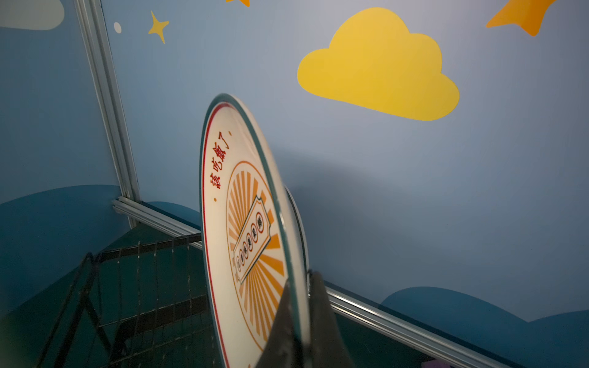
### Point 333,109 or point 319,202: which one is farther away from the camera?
Point 319,202

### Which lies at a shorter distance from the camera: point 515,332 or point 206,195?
Point 206,195

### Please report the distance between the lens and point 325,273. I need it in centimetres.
About 52.5 centimeters

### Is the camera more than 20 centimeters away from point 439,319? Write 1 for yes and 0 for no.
1

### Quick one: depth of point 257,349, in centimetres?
About 15.6 centimeters

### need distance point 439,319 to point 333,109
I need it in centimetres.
About 49.6 centimeters

